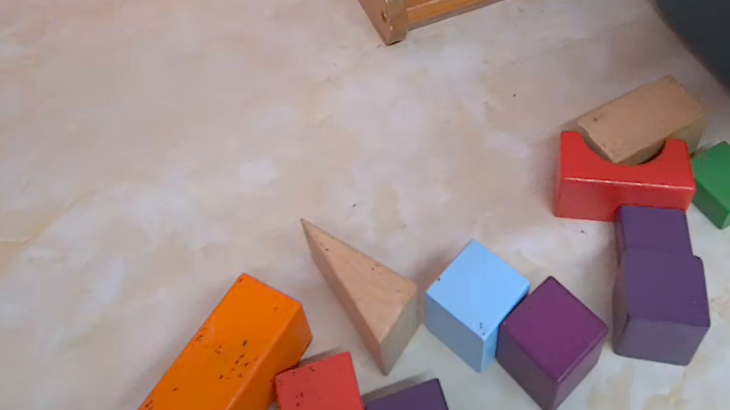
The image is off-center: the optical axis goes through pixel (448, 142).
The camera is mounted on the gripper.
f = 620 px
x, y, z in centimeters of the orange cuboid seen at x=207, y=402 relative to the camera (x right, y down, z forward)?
(-8.0, 8.6, 21.5)
